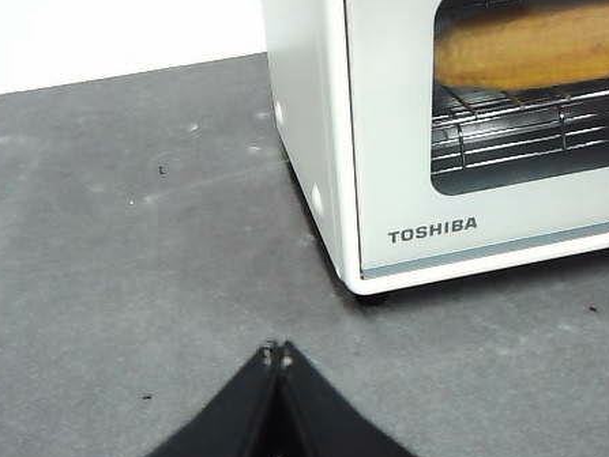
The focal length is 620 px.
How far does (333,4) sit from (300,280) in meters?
0.17

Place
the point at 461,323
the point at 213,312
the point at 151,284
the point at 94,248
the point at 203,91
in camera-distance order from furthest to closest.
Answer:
the point at 203,91, the point at 94,248, the point at 151,284, the point at 213,312, the point at 461,323

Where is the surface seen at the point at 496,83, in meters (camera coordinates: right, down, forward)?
(0.080, -0.061, 0.265)

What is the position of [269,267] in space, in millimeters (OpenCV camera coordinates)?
(-21, 23, 357)

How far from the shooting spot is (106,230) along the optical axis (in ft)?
1.34

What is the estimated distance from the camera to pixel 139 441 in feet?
0.85

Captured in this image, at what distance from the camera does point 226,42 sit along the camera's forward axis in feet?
2.31

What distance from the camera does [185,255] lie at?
0.37 meters

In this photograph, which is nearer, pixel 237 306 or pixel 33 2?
pixel 237 306

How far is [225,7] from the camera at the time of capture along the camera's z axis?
683mm

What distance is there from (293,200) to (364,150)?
0.17 metres

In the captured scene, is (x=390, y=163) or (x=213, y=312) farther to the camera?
(x=213, y=312)

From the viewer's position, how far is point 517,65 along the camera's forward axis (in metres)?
0.26

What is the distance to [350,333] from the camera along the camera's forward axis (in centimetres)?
30.3

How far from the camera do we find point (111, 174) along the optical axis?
1.575 feet

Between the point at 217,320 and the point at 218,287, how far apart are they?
28mm

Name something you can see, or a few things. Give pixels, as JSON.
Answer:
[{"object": "wire rack", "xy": [553, 129]}]

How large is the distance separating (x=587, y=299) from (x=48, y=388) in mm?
264
